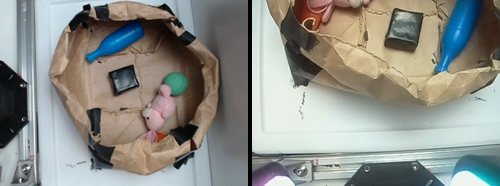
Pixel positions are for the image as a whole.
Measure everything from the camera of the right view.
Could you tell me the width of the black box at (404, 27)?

4.0 cm

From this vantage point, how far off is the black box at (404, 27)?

26.8 cm

